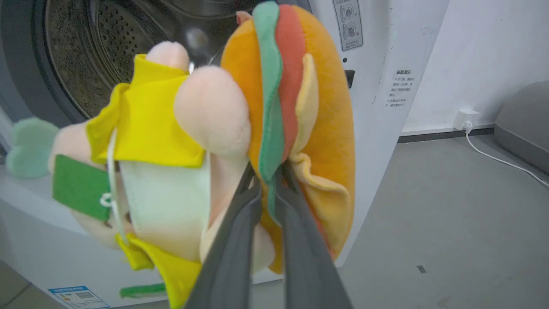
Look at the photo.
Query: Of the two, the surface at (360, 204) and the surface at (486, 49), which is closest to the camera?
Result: The surface at (360, 204)
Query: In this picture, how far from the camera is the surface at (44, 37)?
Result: 22.6 cm
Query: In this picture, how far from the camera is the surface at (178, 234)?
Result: 10.2 cm
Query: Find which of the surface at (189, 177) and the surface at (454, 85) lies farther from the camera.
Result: The surface at (454, 85)
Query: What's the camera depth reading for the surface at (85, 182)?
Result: 9.2 cm
